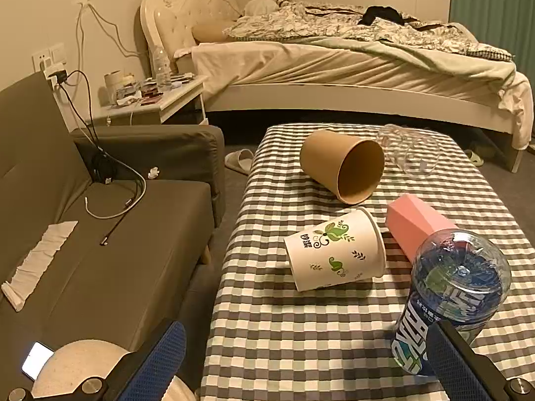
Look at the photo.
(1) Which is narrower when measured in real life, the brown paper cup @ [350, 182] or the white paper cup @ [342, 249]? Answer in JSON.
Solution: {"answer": "white paper cup"}
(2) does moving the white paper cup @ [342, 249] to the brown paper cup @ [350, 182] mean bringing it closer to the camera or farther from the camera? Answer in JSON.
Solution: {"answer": "farther"}
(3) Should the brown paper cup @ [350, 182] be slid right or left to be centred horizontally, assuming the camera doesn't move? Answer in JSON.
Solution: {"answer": "left"}
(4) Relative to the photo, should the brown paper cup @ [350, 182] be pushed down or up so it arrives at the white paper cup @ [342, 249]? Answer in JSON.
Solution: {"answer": "down"}
